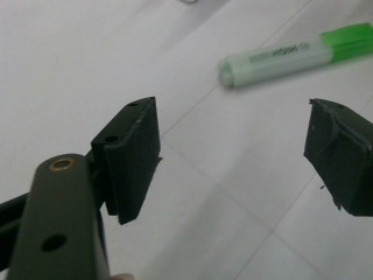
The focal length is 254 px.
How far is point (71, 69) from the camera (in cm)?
21.5
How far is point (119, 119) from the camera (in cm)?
9.1
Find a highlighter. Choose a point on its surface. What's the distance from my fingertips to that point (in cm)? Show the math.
Where the fingertips would meet: pixel (228, 129), depth: about 10.8 cm
Highlighter: pixel (301, 53), depth: about 18.1 cm
Ahead = object depth - fingertip depth = 18.1 - 10.8 = 7.3 cm
Right of the fingertips: about 5.6 cm
Down from the fingertips: about -5.7 cm
Total distance = sqrt(ahead^2 + right^2 + down^2) = sqrt(7.3^2 + 5.6^2 + (-5.7)^2) = 10.8 cm
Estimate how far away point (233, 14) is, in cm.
22.9
